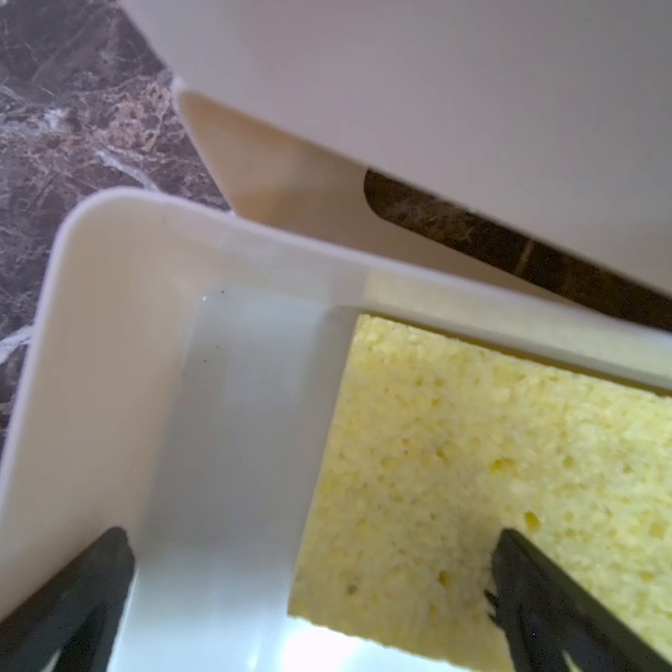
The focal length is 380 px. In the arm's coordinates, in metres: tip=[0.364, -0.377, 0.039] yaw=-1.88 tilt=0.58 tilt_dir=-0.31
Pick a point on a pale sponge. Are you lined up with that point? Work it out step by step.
Pale sponge: at (653, 488)
Where the gripper would land: (310, 547)
Gap right in the picture ≈ 0.085 m
Gap up in the picture ≈ 0.014 m
Picture right, in the arm's axes = (cos(yaw), sin(yaw)) = (cos(-1.88), sin(-1.88)) = (-0.304, -0.953)
Picture up, in the arm's axes = (-sin(yaw), cos(yaw)) = (0.953, -0.304)
Move = gap right × picture right + gap up × picture up = 0.085 × (-0.304, -0.953) + 0.014 × (0.953, -0.304) = (-0.012, -0.085) m
Target = tip + move = (0.364, -0.377) + (-0.012, -0.085) = (0.352, -0.462) m
Distance to move = √((-0.012)² + (-0.085)²) = 0.086 m
Lined up (within 0.02 m)? 0.086 ≥ 0.02, so no
